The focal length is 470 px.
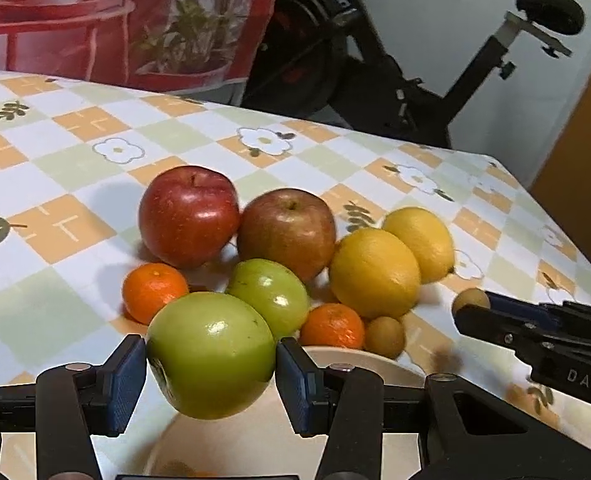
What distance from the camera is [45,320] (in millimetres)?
227

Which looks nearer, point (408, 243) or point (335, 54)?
point (408, 243)

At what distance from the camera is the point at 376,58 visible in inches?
50.27

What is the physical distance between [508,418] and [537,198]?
964 mm

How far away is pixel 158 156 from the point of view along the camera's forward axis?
0.388m

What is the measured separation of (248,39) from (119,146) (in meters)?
1.041

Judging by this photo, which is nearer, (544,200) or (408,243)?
(408,243)

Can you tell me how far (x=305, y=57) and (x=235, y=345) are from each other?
1.375 meters

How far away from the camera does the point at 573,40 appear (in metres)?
1.165

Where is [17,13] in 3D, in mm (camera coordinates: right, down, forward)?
(-489, -422, 670)

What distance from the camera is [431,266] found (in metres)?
0.335

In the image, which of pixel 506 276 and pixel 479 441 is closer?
pixel 479 441

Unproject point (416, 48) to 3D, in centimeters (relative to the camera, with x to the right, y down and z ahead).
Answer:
(42.6, -62.9, 144.4)

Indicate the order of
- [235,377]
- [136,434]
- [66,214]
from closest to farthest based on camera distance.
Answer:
1. [235,377]
2. [136,434]
3. [66,214]

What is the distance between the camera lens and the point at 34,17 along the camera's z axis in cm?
70.8

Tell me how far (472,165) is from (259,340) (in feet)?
1.913

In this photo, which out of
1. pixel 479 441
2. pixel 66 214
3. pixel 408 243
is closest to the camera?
pixel 479 441

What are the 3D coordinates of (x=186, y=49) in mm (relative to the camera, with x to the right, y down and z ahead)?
(-266, -495, 1116)

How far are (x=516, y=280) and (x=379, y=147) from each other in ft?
0.771

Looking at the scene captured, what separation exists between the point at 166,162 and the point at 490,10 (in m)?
1.327

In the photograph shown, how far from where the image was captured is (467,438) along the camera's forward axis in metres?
0.073

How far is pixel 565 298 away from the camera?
0.442 meters

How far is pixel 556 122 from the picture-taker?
1.301 metres
